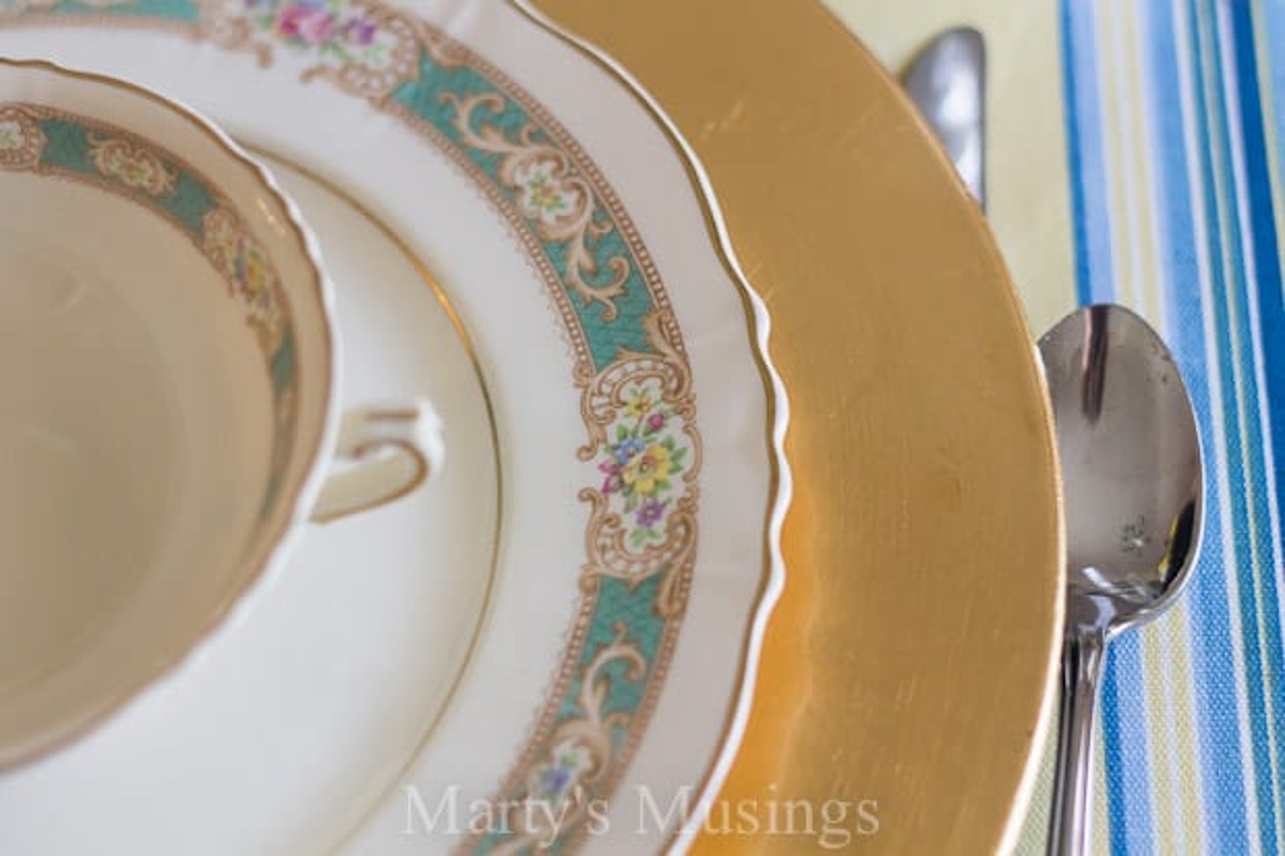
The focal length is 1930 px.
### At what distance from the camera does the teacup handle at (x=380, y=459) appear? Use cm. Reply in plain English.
It's about 34.1 cm away.

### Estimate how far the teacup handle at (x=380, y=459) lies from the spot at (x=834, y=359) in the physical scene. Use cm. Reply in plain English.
About 11.9 cm.

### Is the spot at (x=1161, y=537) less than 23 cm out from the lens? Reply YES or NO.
NO.

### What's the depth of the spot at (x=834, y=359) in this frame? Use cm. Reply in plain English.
I'd say 41.9 cm.

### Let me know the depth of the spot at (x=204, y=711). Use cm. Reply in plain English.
Approximately 37.2 cm.

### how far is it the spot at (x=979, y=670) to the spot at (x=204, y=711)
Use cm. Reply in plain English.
Best guess: 15.4 cm.

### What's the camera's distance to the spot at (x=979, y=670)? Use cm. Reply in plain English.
I'd estimate 39.1 cm.

